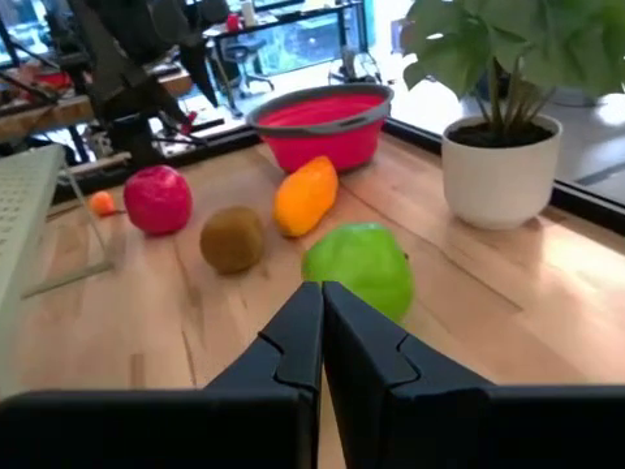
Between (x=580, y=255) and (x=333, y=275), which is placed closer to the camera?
(x=333, y=275)

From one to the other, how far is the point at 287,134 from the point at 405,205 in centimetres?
16.2

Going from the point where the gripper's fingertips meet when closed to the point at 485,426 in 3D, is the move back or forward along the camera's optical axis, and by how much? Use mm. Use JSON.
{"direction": "back", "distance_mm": 70}

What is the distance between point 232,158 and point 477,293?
469 millimetres

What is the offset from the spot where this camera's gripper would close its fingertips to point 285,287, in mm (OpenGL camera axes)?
(-28, -28, -260)

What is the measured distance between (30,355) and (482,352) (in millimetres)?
353

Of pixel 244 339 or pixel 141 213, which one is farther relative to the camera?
pixel 141 213

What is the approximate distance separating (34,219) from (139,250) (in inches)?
8.98

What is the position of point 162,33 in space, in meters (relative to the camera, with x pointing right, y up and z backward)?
(-0.156, 0.209, -0.427)

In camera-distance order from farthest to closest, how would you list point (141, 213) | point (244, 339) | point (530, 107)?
1. point (141, 213)
2. point (530, 107)
3. point (244, 339)

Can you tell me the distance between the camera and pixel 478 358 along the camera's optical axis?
0.906ft

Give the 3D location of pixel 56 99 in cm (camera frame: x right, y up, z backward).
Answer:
(-95.9, 50.6, -151.7)

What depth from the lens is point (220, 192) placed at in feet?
1.88

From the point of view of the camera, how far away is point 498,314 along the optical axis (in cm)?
30.6

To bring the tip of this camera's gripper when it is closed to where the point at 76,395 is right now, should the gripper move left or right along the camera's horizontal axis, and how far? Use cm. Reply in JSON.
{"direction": "left", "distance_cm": 2.4}

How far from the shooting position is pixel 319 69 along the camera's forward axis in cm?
464.0

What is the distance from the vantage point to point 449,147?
37.4 centimetres

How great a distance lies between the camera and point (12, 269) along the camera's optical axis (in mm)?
189

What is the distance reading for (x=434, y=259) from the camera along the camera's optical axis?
371 mm

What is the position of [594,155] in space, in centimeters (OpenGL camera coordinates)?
(151.5, 42.5, -234.9)

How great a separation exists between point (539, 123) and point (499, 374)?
23.6 cm

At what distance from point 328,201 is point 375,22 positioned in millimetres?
4774

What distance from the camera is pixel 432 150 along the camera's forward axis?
22.43 inches

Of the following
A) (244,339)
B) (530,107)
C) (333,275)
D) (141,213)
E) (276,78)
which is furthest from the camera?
(276,78)

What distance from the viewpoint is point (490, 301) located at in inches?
12.52

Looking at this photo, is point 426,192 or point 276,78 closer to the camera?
point 426,192

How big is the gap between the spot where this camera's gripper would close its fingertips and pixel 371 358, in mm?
42
